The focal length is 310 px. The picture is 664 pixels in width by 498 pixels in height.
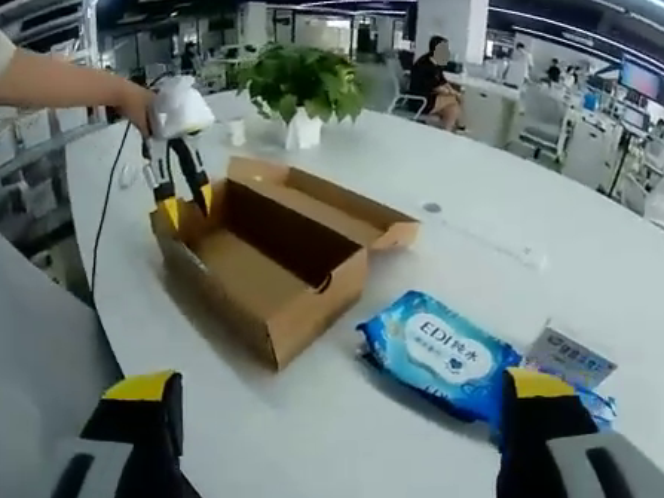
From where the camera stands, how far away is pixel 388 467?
242 mm

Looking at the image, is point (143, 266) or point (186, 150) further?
point (143, 266)

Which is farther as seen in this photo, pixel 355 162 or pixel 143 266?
pixel 355 162

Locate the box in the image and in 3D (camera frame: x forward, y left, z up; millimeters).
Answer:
(278, 259), at (477, 82, -16)

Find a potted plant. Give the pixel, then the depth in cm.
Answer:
(297, 81), 70.3 cm

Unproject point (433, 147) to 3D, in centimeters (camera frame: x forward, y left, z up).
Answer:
(91.7, -31.9, 31.8)

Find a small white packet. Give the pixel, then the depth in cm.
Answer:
[577, 361], 26.9 cm

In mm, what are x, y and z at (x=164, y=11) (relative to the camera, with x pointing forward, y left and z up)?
(4318, 3476, 4815)

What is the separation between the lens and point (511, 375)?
95 mm

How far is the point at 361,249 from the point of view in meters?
0.368

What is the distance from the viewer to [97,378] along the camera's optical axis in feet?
0.898

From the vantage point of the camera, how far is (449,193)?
670 millimetres

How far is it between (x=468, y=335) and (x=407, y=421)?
0.399 feet

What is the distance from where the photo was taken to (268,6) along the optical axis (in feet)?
15.934

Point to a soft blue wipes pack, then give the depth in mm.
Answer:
[440,353], 308 mm

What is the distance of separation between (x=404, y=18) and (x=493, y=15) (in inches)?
74.40

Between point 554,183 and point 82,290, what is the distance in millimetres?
2286

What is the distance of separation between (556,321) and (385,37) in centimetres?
620.5

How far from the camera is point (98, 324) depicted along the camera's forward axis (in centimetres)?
35.6

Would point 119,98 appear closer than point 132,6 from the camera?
Yes

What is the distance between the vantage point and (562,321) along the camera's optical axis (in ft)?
1.213
